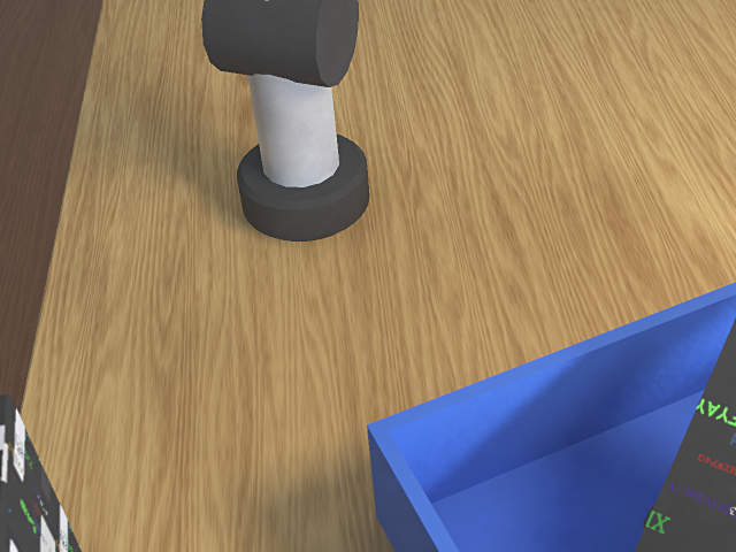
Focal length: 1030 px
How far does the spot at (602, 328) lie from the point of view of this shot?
624mm.

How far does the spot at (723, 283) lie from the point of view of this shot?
645mm.

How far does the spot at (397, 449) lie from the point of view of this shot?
474mm.

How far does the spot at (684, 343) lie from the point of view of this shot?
541mm.

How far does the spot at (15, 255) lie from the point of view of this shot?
1712mm.

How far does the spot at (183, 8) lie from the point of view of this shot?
952mm.

